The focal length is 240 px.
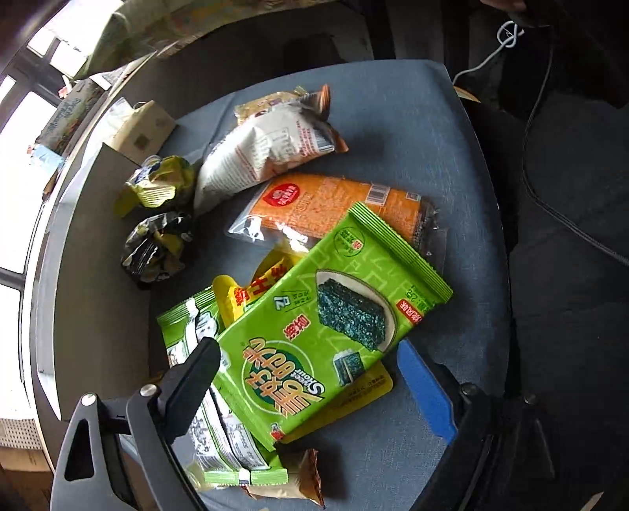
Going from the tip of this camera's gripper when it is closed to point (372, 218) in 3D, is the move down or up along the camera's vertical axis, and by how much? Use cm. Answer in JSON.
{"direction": "up", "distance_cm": 6.5}

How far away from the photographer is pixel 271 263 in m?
0.168

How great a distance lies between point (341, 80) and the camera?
223 mm

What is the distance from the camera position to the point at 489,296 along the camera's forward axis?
0.133 meters

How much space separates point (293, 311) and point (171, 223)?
130 millimetres

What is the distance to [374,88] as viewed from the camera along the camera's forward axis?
0.205 metres

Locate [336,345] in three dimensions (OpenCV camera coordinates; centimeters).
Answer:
(1.4, 3.8, 12.2)

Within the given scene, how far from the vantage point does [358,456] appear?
135 millimetres

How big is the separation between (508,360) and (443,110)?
230 millimetres

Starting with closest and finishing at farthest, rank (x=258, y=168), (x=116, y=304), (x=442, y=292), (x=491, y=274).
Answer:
1. (x=442, y=292)
2. (x=491, y=274)
3. (x=258, y=168)
4. (x=116, y=304)

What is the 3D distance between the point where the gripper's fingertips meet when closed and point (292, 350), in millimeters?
13

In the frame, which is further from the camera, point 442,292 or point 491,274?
point 491,274

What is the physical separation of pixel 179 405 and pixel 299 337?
0.074 meters

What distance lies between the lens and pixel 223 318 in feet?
0.523

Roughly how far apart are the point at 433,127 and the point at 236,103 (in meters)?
0.269

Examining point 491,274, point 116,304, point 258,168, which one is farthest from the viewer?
point 116,304

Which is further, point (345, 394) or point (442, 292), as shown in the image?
point (345, 394)

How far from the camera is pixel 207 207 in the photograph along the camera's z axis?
0.679 ft

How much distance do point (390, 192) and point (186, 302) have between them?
0.582ft

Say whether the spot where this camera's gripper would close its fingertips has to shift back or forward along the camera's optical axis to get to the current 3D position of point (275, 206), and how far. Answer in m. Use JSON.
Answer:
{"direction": "forward", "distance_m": 0.046}

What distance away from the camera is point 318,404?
11.9 cm

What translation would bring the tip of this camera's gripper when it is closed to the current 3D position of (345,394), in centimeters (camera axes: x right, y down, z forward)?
(2.3, 4.5, 1.3)

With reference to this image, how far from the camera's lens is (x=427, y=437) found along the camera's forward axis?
124 millimetres

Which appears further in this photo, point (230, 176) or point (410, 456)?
point (230, 176)

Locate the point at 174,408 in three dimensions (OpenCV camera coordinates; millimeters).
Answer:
(-45, 45, 62)

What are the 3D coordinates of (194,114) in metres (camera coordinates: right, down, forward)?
(-0.197, -0.268, 0.312)

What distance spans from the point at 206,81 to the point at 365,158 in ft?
2.393
